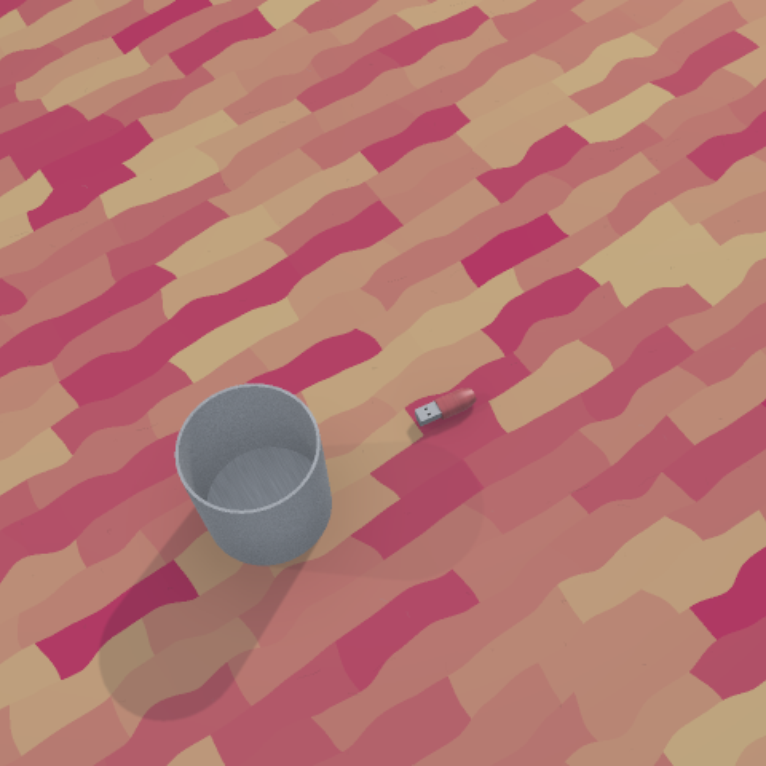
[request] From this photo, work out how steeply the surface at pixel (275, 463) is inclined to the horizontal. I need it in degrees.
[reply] 0 deg.
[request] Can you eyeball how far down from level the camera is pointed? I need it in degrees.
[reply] 59 deg.
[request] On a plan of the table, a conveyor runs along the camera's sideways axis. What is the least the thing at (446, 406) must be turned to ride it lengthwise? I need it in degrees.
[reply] 25 deg.
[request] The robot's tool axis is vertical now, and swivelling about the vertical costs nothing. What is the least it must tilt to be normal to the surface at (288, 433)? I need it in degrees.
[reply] 89 deg.
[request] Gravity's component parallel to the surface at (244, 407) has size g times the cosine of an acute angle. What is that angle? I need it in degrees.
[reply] 1 deg.
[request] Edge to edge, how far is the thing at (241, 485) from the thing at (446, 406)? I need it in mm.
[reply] 56 millimeters.
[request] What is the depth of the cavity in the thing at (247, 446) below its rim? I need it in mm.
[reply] 61 millimeters.
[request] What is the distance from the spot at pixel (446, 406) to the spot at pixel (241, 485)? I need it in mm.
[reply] 113 millimeters.
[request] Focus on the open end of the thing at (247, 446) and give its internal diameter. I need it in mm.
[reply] 64 millimeters.
